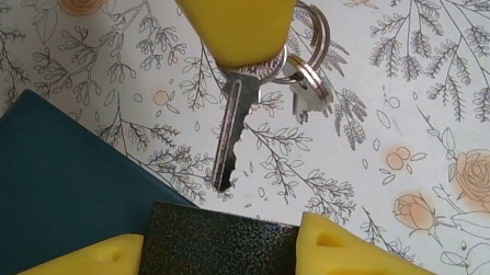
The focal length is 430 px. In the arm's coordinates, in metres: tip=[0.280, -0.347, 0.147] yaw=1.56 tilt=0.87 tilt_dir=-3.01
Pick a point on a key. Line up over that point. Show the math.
Key: pixel (243, 81)
Where the gripper would land: (210, 248)
Error right in the image ≈ 0.011 m
Error up in the image ≈ 0.033 m
Image right, in the arm's axes = (cos(yaw), sin(yaw)) = (cos(1.56), sin(1.56)) = (0.011, 1.000)
Image up, in the arm's axes = (-sin(yaw), cos(yaw)) = (-1.000, 0.011)
Move = error right × image right + error up × image up = 0.011 × (0.011, 1.000) + 0.033 × (-1.000, 0.011) = (-0.033, 0.011) m
Target = tip + move = (0.280, -0.347) + (-0.033, 0.011) = (0.247, -0.336) m
Distance to move = √((-0.033)² + 0.011²) = 0.035 m
Lined up already (within 0.02 m)? 0.035 ≥ 0.02, so no
